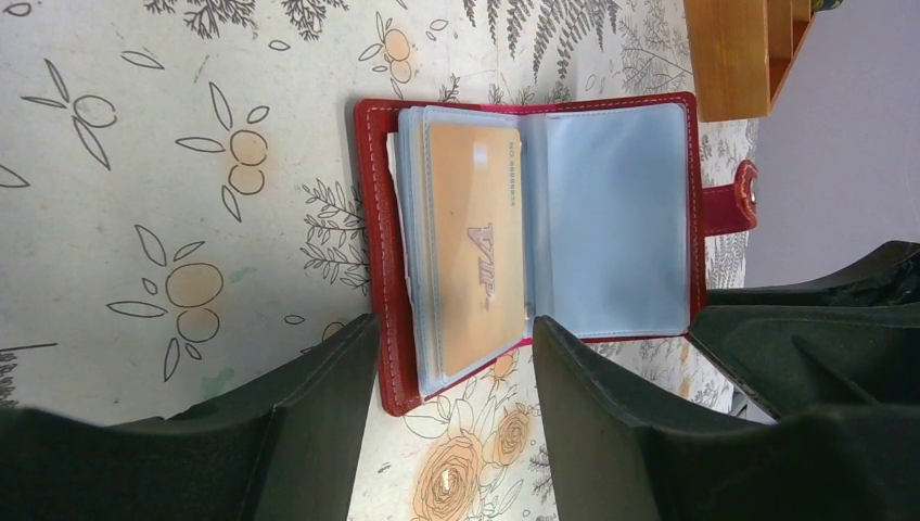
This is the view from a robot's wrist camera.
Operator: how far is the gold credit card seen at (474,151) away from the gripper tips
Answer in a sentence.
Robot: From the fingertips, the distance to the gold credit card seen at (474,151) comes to 6.1 centimeters.
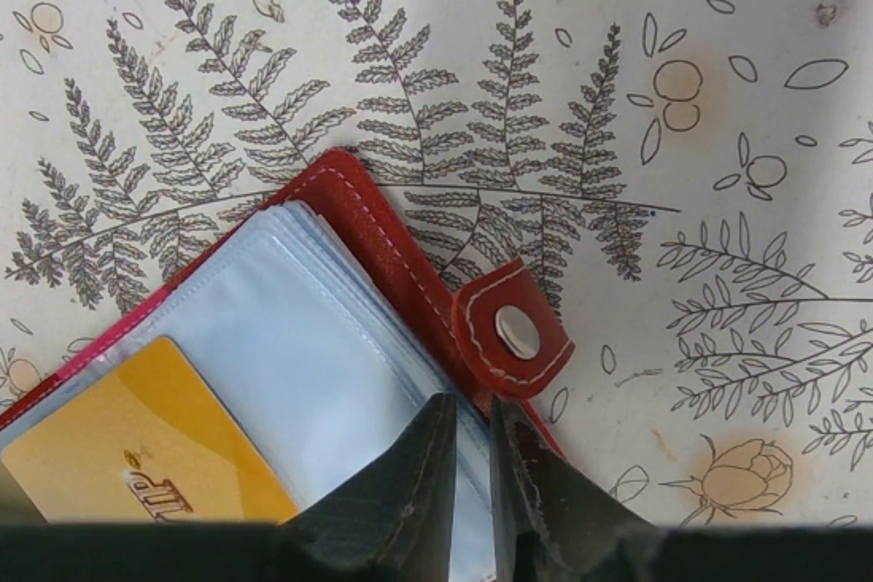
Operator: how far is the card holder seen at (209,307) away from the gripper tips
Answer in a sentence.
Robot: From the fingertips, the distance to the card holder seen at (209,307) comes to 6.4 centimeters.
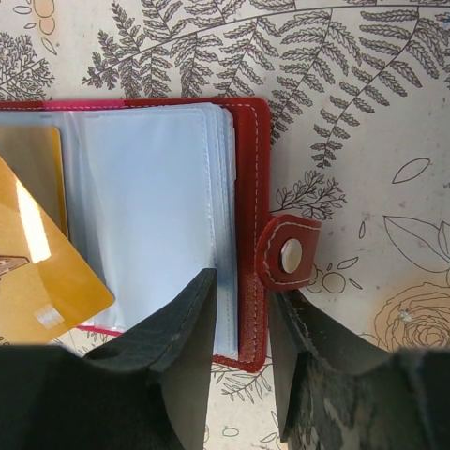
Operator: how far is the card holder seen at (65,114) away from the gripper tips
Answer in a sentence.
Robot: From the fingertips, the distance to the card holder seen at (65,114) comes to 9.6 centimeters.
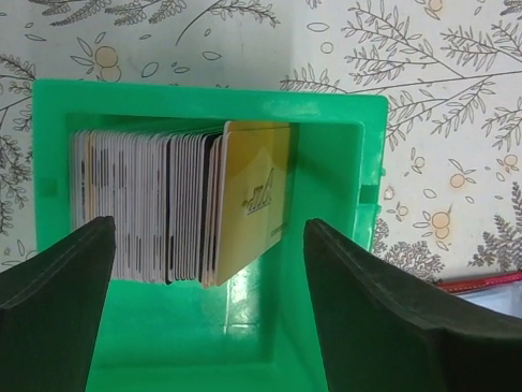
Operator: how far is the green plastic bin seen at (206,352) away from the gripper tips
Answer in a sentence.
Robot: From the fingertips, the distance to the green plastic bin seen at (206,352) comes to 13.7 centimeters.
